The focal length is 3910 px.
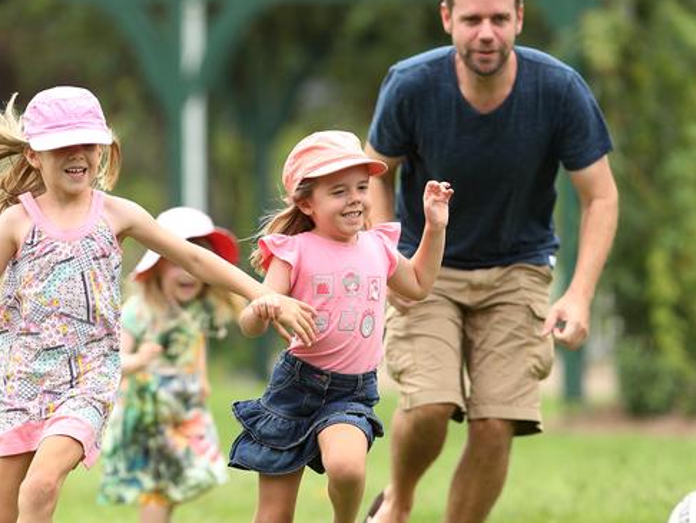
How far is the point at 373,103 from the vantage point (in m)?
46.5

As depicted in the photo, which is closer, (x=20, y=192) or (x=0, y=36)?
(x=20, y=192)

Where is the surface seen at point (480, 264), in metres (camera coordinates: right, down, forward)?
(0.48, 0.01, 14.13)

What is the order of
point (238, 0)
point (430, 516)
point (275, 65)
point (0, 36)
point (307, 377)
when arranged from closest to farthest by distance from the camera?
1. point (307, 377)
2. point (430, 516)
3. point (238, 0)
4. point (275, 65)
5. point (0, 36)

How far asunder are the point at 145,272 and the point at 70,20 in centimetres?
2926

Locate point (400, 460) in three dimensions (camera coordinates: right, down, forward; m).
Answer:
(0.19, 0.72, 14.20)

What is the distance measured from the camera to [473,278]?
46.3 feet

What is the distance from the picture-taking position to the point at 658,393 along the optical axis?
29804mm

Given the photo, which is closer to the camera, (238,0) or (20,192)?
(20,192)

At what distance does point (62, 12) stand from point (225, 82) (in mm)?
4960

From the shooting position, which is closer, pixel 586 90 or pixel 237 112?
pixel 586 90

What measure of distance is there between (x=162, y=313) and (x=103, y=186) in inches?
182

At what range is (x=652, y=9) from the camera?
3003cm

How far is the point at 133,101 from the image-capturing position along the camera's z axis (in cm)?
4709

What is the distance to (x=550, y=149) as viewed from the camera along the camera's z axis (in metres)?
13.9

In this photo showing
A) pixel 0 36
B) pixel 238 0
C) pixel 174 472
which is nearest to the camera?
pixel 174 472

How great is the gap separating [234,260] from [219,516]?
4866 millimetres

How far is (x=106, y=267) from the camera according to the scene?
1186 cm

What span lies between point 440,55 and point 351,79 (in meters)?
30.1

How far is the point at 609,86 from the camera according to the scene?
29.4 m

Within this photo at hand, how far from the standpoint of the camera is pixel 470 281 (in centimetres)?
1410

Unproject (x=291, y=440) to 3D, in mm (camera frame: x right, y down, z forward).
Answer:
(-170, 539, 11777)

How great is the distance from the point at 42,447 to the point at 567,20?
18.1 meters
